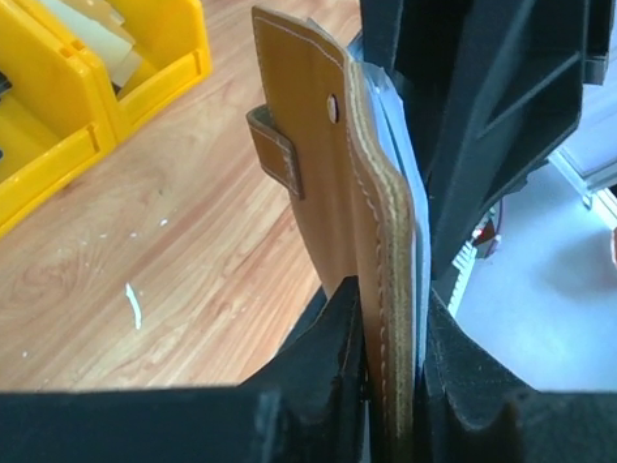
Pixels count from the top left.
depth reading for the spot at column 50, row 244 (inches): 16.5
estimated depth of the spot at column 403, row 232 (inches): 3.9
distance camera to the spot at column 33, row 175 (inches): 15.2
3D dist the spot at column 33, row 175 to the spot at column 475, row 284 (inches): 18.1
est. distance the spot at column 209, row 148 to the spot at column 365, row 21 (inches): 15.2
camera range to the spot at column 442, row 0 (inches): 5.8
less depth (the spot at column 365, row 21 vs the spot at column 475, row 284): spot at column 365, row 21
